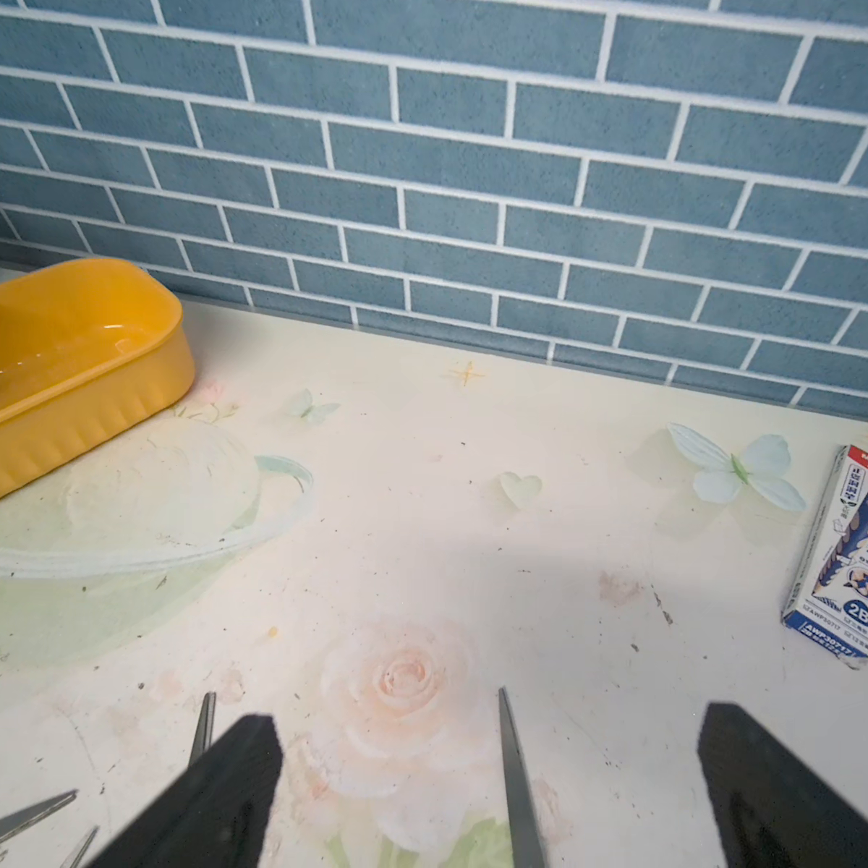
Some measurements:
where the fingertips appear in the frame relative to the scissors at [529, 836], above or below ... above
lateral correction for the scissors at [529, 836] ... right 0.026 m
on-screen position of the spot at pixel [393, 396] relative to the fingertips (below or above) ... above
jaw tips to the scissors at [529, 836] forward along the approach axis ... 0.079 m
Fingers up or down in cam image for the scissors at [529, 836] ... down
